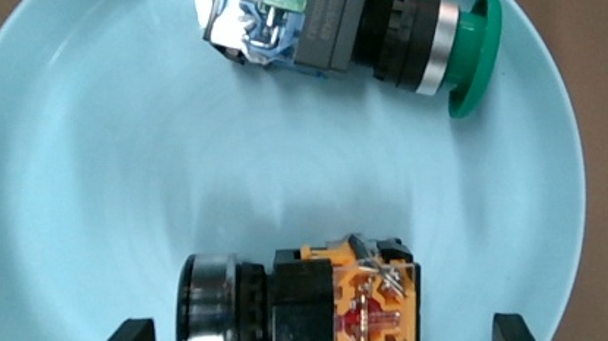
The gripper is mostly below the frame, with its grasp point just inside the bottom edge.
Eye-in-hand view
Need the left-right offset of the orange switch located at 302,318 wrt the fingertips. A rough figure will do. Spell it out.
Six millimetres to the left.
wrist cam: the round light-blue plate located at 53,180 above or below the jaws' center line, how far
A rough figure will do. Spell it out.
Forty-one millimetres up.
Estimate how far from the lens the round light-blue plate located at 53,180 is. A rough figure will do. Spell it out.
One hundred seventy-three millimetres.
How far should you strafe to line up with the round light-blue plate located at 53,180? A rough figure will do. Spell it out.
Eighty-five millimetres to the left.
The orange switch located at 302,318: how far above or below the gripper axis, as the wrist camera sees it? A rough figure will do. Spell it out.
Seven millimetres up.
